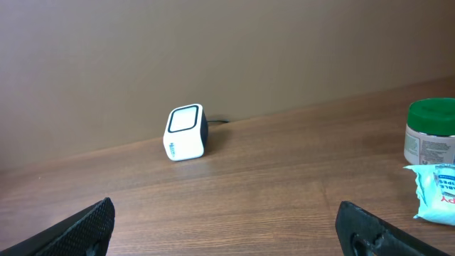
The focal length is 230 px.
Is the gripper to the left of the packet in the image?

yes

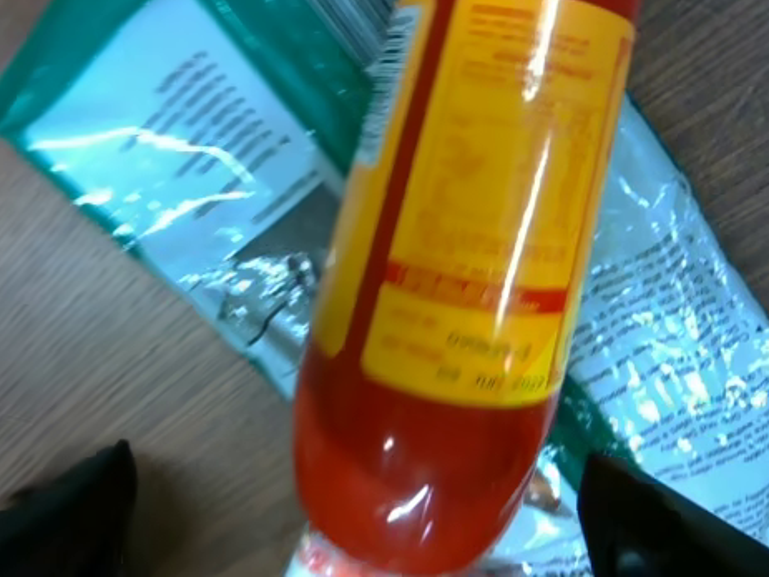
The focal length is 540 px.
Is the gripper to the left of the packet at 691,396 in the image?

yes

